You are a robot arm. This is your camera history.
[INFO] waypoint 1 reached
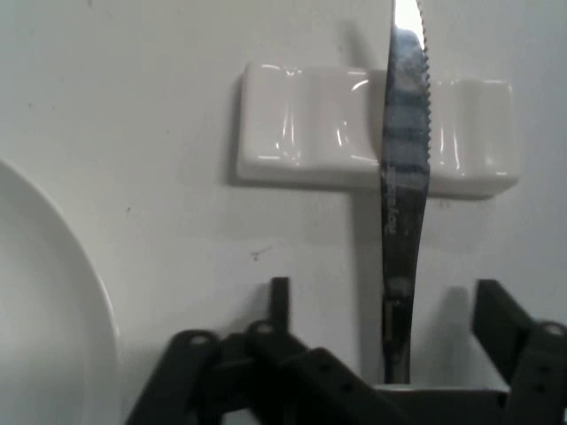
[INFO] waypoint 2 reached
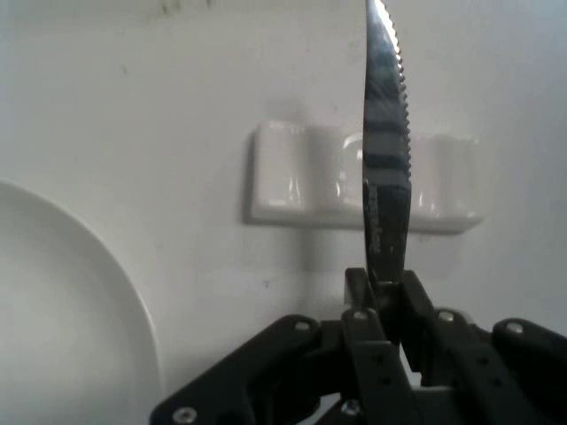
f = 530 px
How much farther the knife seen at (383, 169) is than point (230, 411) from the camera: 68 millimeters.
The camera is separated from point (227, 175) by 238 millimeters.
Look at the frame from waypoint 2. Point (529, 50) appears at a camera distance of 259 millimeters.
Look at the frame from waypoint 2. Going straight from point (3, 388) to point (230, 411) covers 152 millimeters.
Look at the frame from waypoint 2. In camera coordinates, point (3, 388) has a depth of 212 millimeters.
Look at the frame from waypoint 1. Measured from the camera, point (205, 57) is 201 millimeters away.
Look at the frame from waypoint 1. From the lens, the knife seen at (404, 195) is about 182 millimeters away.
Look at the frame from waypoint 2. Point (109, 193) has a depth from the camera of 232 millimeters.
